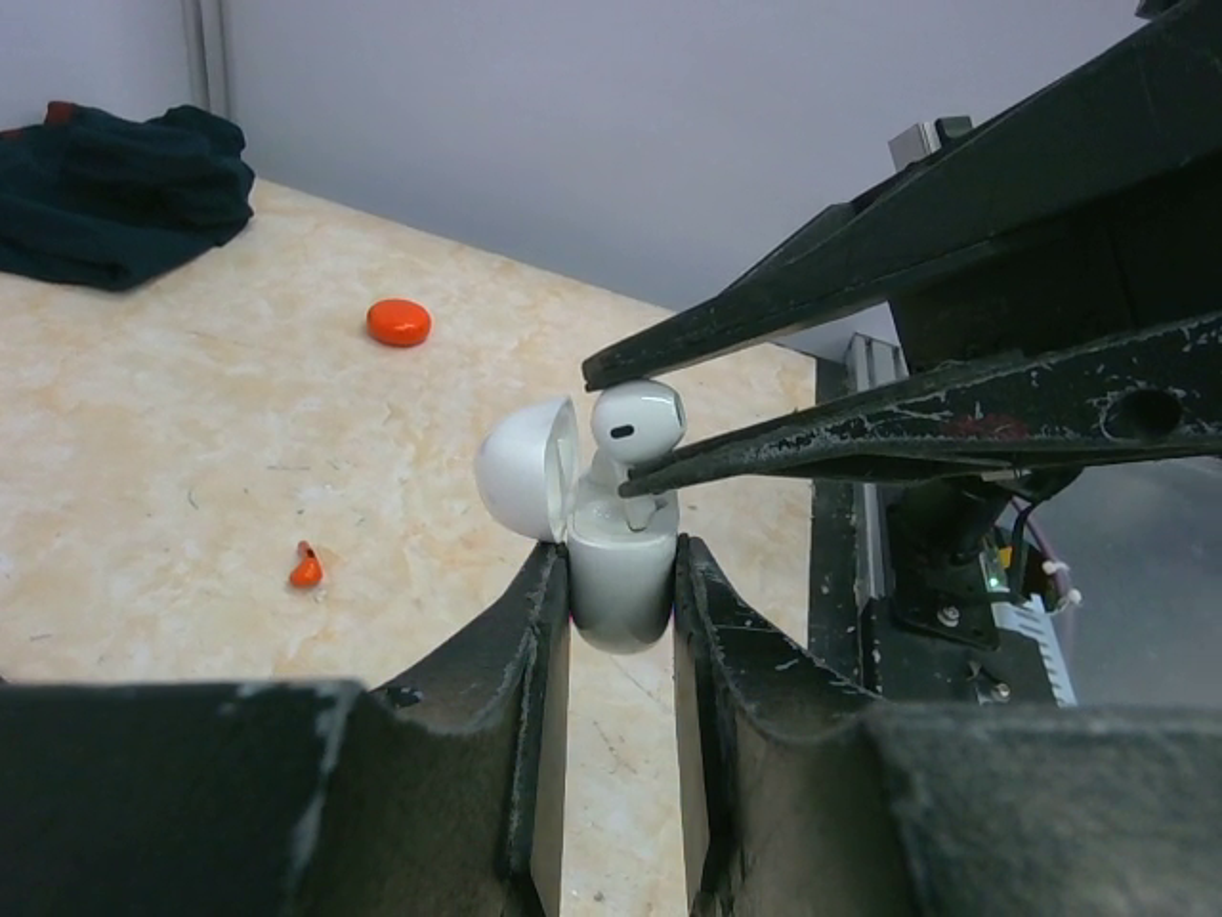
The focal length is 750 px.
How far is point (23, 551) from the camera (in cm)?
36.6
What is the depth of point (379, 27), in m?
0.718
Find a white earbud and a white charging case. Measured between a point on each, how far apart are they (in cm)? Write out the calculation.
White earbud: at (638, 421), depth: about 12.8 cm
White charging case: at (621, 568), depth: about 12.9 cm
Difference across the image: about 2.5 cm
Depth difference = 12.9 - 12.8 = 0.1 cm
Total distance = sqrt(difference across the image^2 + depth difference^2) = sqrt(2.5^2 + 0.1^2) = 2.5 cm
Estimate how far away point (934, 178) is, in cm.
11.1
